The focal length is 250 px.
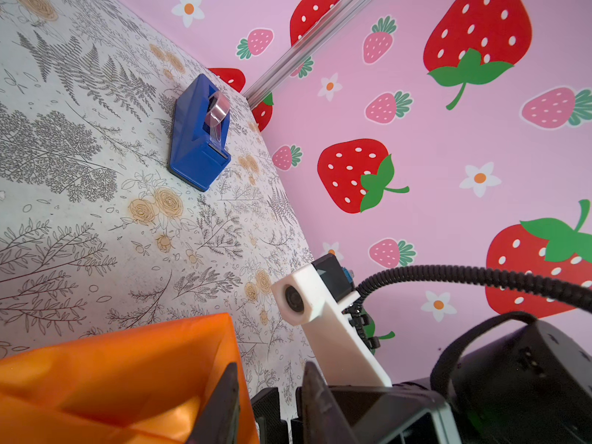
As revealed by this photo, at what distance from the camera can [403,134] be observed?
1.888 feet

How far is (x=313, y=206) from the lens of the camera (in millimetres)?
656

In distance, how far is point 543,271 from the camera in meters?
0.484

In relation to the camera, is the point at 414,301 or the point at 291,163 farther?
the point at 291,163

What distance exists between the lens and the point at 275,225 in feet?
1.633

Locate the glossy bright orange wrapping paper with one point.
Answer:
(100, 376)

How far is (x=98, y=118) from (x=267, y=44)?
49.3 cm

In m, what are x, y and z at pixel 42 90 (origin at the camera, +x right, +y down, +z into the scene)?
(-0.234, -0.114, 0.212)

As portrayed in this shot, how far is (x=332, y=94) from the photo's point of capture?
2.103 ft

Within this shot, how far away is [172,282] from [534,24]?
2.335 ft

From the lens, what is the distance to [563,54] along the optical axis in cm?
47.7

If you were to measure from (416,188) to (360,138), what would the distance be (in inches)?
6.54

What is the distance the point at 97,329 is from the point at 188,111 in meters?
0.273

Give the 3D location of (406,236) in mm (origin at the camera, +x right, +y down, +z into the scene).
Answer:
(240, 33, 570)

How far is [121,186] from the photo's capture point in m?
0.240

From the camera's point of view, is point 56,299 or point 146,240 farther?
point 146,240

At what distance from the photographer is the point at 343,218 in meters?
0.626

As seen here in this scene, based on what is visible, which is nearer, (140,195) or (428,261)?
(140,195)
